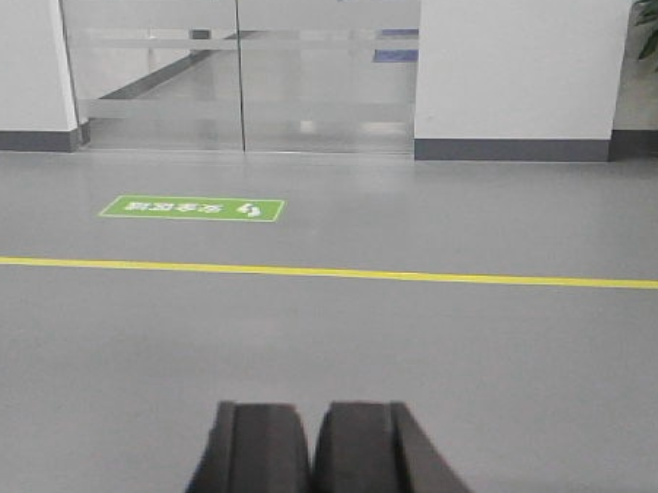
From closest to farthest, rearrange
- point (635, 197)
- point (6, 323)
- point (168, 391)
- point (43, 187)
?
1. point (168, 391)
2. point (6, 323)
3. point (635, 197)
4. point (43, 187)

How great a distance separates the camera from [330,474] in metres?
0.112

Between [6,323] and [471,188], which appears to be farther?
[471,188]

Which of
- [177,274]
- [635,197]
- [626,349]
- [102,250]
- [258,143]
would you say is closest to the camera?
[626,349]

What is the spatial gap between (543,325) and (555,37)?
75.60 inches

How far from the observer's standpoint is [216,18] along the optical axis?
3.644 meters

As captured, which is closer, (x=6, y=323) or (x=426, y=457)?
(x=426, y=457)

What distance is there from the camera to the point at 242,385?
1793mm

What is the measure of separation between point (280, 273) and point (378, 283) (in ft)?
1.092

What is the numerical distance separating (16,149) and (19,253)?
1.536 meters

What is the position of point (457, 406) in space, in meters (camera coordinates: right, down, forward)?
(0.303, 0.378, 1.711)

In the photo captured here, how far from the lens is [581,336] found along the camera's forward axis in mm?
2024

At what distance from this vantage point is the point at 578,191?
3213 millimetres

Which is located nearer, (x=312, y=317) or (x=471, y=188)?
(x=312, y=317)

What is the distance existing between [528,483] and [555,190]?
200.6 cm

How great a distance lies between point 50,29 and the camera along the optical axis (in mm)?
3674

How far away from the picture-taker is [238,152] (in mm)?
3889

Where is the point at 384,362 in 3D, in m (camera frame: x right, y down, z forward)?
(0.146, 0.306, 1.899)

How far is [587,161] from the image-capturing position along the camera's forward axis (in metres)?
3.664

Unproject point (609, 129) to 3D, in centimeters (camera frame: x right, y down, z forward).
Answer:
(137.1, -57.5, 361.3)

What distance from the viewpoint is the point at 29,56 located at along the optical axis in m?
3.733

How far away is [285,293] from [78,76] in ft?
7.314

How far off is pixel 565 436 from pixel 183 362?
0.960 m
